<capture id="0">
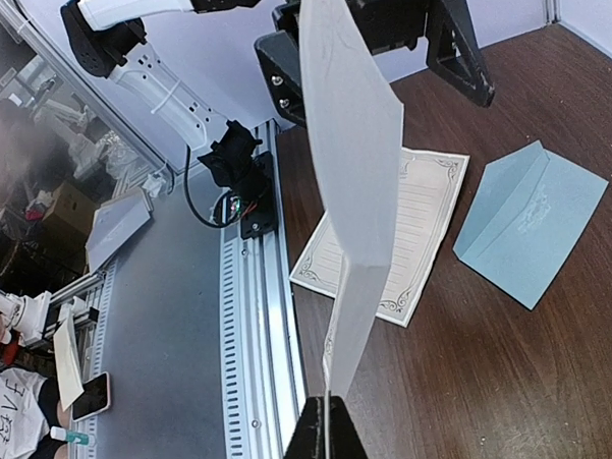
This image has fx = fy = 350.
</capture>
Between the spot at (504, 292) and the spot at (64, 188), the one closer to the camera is the spot at (504, 292).
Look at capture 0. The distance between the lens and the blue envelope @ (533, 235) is 14.2in.
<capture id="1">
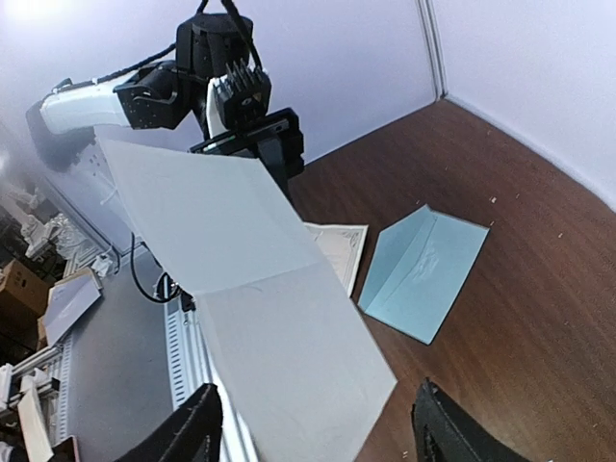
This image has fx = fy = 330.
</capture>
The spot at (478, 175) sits 22.5in from the camera.
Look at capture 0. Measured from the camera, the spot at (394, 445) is 12.4in away.
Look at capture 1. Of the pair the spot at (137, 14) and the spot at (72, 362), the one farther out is the spot at (72, 362).
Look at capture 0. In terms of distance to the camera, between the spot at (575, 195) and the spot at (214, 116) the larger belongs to the spot at (214, 116).
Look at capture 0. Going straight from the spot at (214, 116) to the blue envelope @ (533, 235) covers 18.5in.
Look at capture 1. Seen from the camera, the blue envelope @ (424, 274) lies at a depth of 18.8in.
